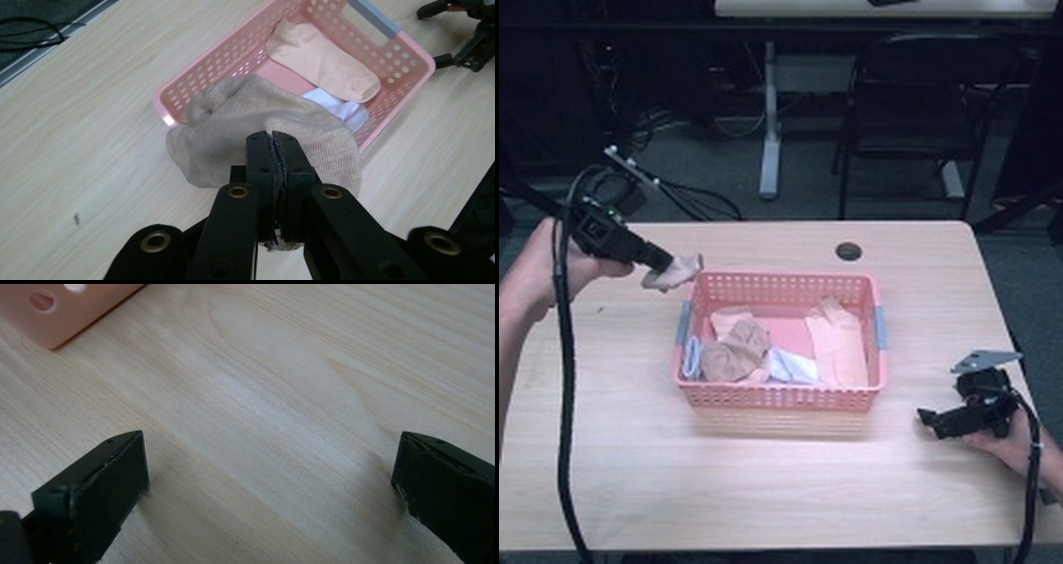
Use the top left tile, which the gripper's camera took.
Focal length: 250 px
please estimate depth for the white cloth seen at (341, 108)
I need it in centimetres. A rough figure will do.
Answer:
35 centimetres
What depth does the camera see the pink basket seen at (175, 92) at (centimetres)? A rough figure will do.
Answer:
31 centimetres
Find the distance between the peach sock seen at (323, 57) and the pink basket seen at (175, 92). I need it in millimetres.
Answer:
236 millimetres
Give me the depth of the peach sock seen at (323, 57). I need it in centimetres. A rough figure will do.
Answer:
40 centimetres
